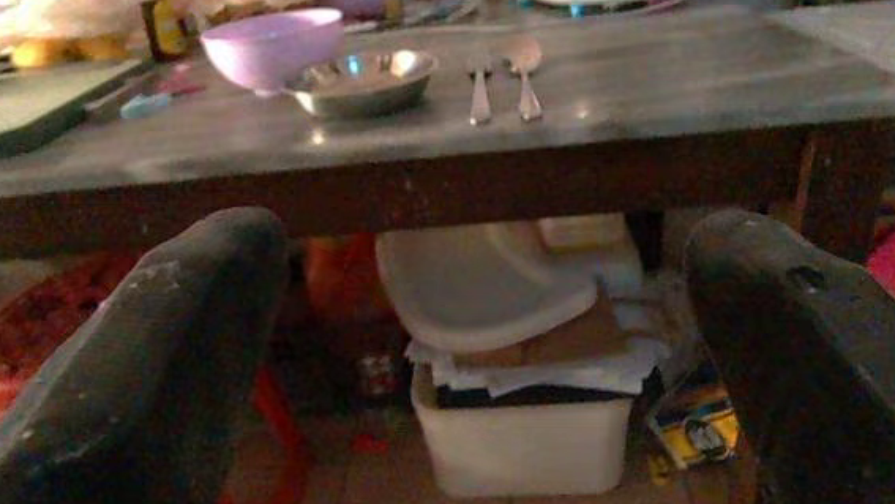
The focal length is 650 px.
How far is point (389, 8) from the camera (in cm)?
89.2
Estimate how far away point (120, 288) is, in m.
0.071
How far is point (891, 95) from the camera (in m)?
0.455
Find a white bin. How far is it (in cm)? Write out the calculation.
Position in the image: (548, 447)
Endpoints: (423, 429), (623, 460)
Apparent size = √((623 - 423)² + (460 - 429)²) = 202 px
Physical size ≈ 30.6 cm
Depth = focal length · physical size / apparent size = 650 · 30.6 / 202 = 98.5 cm
